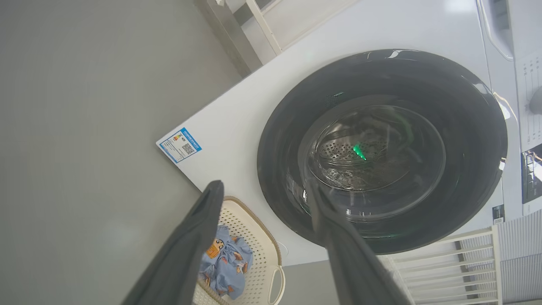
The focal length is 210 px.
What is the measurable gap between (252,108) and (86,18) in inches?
19.86

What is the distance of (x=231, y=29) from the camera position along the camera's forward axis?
37.48 inches

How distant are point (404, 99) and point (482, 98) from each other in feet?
0.356

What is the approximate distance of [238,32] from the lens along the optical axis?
3.170 ft

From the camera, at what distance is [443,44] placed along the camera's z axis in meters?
0.310

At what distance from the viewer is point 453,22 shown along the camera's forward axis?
0.965ft

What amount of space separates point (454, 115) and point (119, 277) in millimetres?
653

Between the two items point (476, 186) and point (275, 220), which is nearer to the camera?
point (476, 186)

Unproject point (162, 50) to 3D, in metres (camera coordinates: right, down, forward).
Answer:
(-0.359, -0.327, 0.696)

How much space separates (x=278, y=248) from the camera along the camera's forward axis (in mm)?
590

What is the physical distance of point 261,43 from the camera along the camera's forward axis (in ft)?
3.187

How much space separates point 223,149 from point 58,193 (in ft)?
0.987

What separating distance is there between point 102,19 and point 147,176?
446 mm

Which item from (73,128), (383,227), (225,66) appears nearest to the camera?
(73,128)

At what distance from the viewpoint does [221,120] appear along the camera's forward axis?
1.458 ft

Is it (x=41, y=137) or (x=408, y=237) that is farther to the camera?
(x=408, y=237)

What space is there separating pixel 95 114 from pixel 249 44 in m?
0.733

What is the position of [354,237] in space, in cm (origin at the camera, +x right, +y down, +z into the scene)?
(2.8, 3.0, 6.9)

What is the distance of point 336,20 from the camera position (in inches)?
12.66

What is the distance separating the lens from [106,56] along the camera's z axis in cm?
51.4

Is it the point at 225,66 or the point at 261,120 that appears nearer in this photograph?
the point at 261,120

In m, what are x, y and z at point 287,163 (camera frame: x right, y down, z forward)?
(0.039, 0.036, 0.447)

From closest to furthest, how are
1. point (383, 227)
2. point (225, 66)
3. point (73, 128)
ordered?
point (73, 128)
point (383, 227)
point (225, 66)
